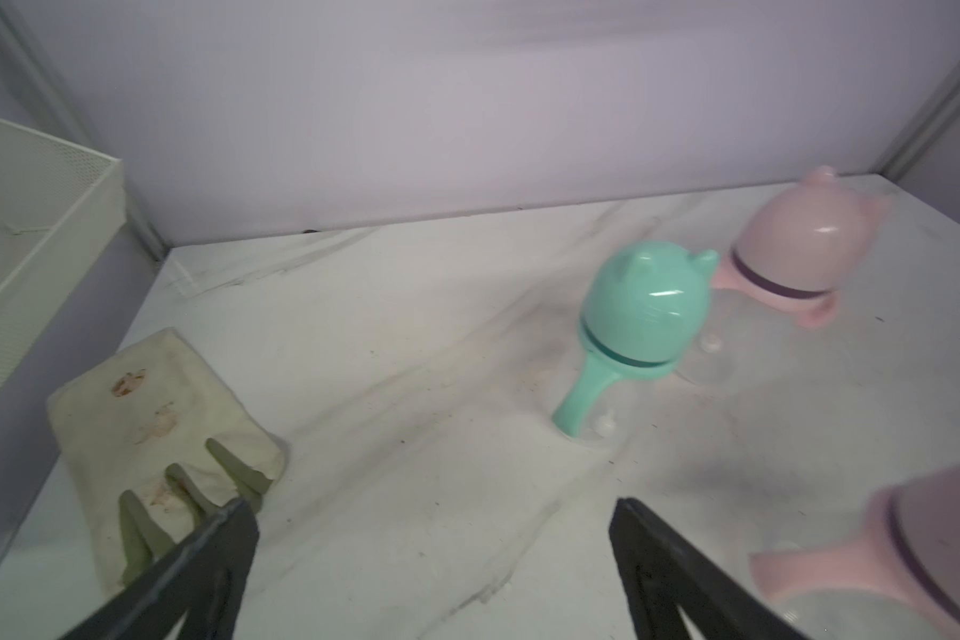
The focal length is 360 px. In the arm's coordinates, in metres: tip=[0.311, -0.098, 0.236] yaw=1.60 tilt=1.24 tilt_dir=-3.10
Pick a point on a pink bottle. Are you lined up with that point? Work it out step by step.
Pink bottle: pixel (805, 238)
Where the gripper would land if it went straight down: (453, 623)
Error right in the picture ≈ 0.239 m
Error up in the picture ≈ 0.169 m
Picture right, in the arm's axes = (cos(yaw), sin(yaw)) = (cos(1.60), sin(1.60)) = (-0.029, 1.000)
Picture up, in the arm's axes = (-sin(yaw), cos(yaw)) = (-1.000, -0.029)
Move = error right × picture right + error up × picture up = 0.239 × (-0.029, 1.000) + 0.169 × (-1.000, -0.029) = (-0.176, 0.234) m
Goal = tip + move = (0.311, -0.098) + (-0.176, 0.234) = (0.135, 0.136) m
Distance to move = √((-0.176)² + 0.234²) = 0.293 m
Lined up (within 0.02 m)? 0.293 ≥ 0.02, so no
